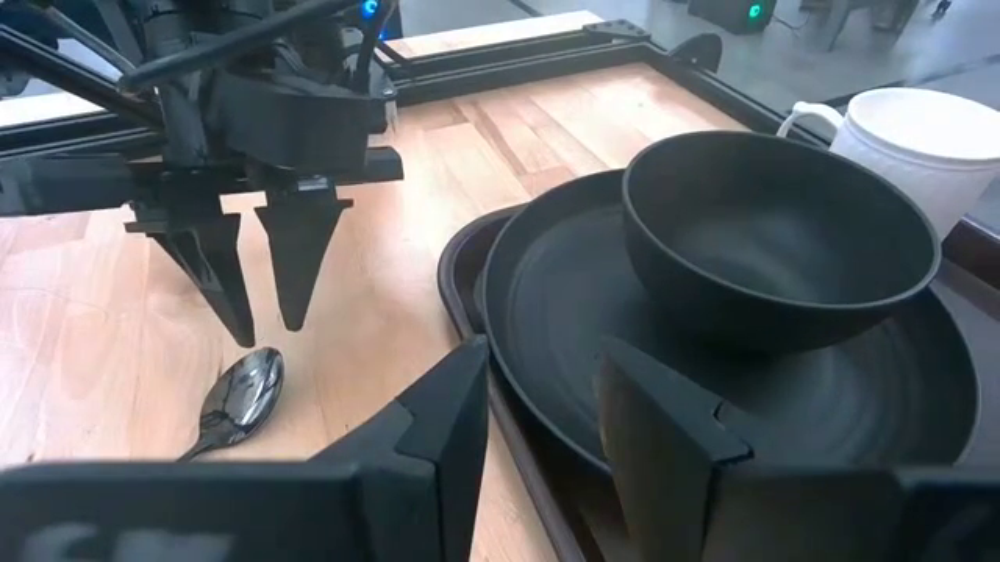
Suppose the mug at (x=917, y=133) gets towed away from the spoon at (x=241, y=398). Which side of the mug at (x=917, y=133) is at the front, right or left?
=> right
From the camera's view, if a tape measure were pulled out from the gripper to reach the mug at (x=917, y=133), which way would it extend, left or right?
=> right
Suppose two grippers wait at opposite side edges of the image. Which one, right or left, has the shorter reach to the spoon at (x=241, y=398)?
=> left
